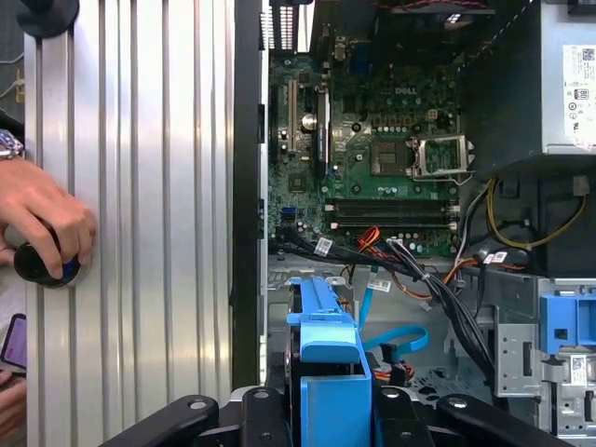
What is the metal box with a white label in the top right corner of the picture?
It looks like the computer's power supply.

need distance the spot at (230,47) to the spot at (101,96)
Measure in metres. Reply in plain English.
Approximately 0.173 metres.

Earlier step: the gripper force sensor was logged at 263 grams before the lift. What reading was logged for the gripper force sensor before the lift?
263 grams

What is the distance between the spot at (354,349) and the blue carrier seen at (325,345), measured point to point in metres? Reply in plain English.
Roughly 0.009 metres.

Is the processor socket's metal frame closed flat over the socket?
No, the metal frame is swung open to the side of the socket.

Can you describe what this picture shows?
A gripper holds a blue plastic part over an open desktop computer with its circuit board and cables exposed, while a person's hand grips a dark round object beside a ridged metal surface on the left.

